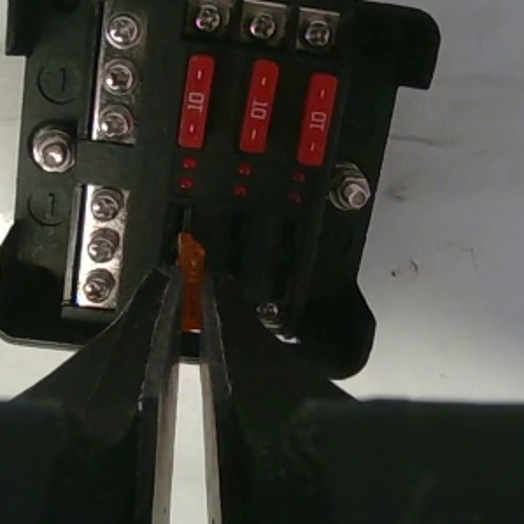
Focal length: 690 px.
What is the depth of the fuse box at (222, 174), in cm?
16.0
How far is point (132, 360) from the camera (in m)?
0.093
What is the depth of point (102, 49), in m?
0.150
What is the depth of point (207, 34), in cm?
15.2
